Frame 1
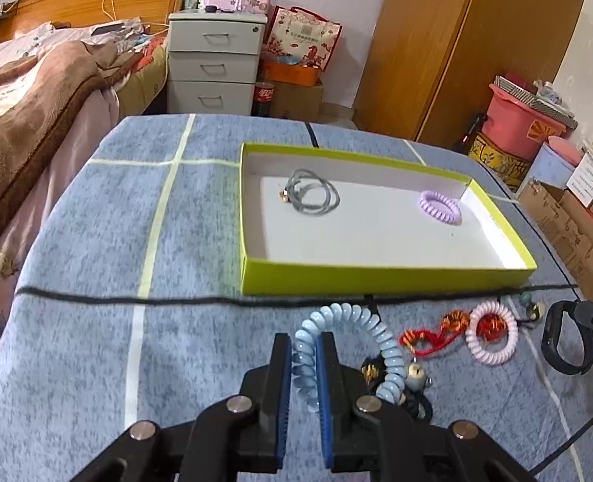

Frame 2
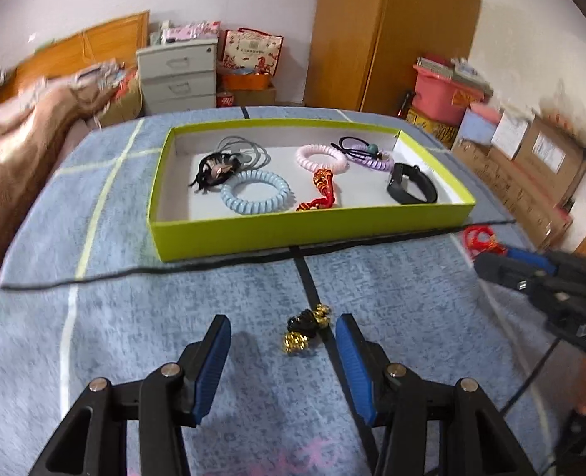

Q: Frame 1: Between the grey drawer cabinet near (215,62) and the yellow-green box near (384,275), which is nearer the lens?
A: The yellow-green box.
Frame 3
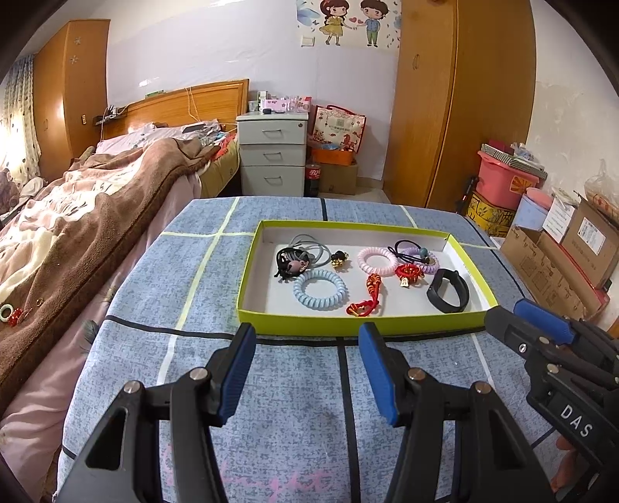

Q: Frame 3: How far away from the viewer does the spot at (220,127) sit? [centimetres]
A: 130.5 cm.
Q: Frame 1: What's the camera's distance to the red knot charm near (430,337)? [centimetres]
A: 19.3 cm.
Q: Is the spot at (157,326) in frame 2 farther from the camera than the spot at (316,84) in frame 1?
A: No.
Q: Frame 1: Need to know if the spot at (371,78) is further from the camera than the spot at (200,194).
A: Yes.
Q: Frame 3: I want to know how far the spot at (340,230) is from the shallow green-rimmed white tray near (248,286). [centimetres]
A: 14.5 cm.
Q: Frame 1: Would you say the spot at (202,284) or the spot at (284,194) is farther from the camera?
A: The spot at (284,194).
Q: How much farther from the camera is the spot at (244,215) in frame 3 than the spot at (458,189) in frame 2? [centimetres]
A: 14.6 cm.
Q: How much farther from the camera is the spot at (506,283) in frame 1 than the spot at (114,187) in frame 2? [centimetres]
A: 4.7 cm.
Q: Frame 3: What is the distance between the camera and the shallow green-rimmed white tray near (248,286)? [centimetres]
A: 23.3 cm.
